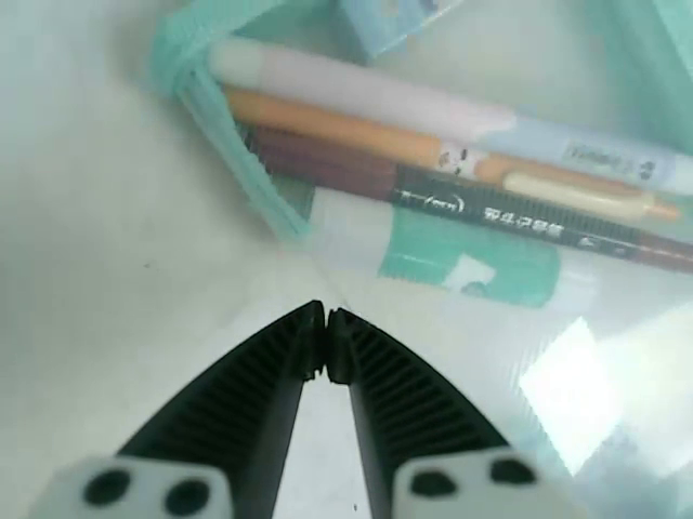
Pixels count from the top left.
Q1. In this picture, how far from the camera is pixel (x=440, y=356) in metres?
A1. 0.17

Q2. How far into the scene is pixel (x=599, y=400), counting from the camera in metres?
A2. 0.18

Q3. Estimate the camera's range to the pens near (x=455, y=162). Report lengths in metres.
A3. 0.15

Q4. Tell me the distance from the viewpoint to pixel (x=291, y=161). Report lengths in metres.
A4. 0.14

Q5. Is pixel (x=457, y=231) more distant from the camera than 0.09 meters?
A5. Yes.

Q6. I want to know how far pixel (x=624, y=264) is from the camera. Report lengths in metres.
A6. 0.17

